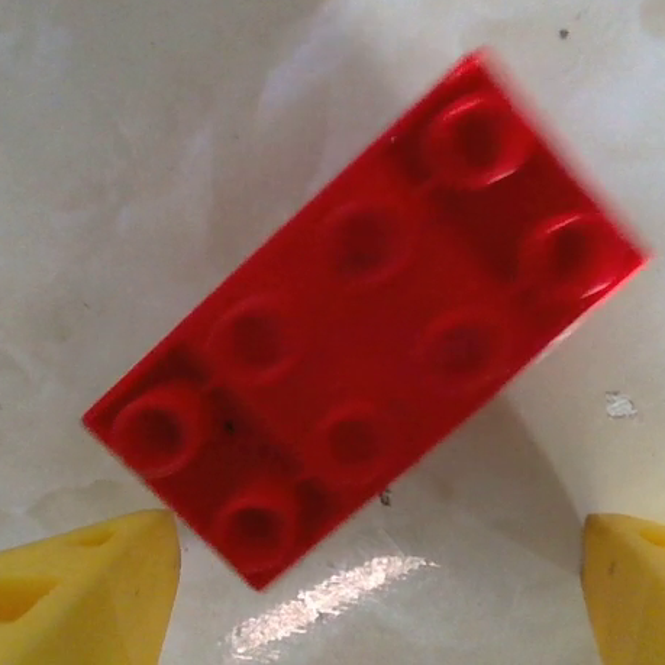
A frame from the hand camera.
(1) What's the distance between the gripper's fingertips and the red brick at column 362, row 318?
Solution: Approx. 0.045 metres
